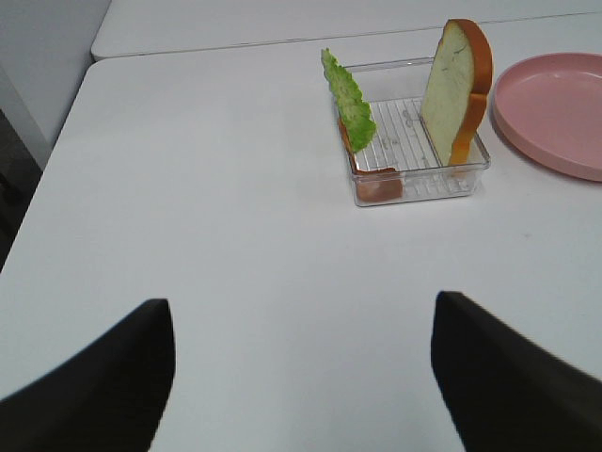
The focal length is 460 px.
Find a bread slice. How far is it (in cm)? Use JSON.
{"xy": [454, 103], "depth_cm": 45.8}
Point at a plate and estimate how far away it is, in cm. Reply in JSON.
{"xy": [546, 96], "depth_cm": 56.7}
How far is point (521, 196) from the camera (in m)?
0.472
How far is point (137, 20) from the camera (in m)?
0.767
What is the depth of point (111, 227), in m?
0.474
